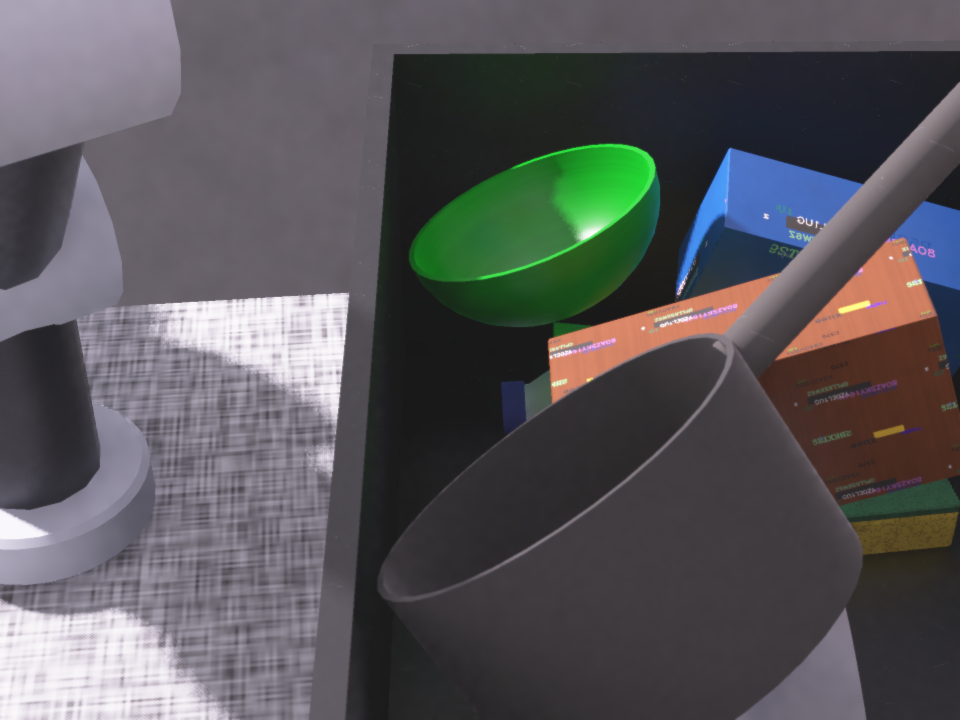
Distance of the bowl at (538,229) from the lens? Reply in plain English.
95.3 cm.

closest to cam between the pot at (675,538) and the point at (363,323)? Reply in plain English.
The pot at (675,538), by the look of it.

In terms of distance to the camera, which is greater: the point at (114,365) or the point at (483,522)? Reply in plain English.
The point at (114,365) is further away.

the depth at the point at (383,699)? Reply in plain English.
About 81.0 cm from the camera.

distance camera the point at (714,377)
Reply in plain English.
Approximately 69.6 cm.

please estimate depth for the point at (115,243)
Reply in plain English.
It's 85.2 cm away.

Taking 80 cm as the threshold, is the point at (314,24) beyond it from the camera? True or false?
True.

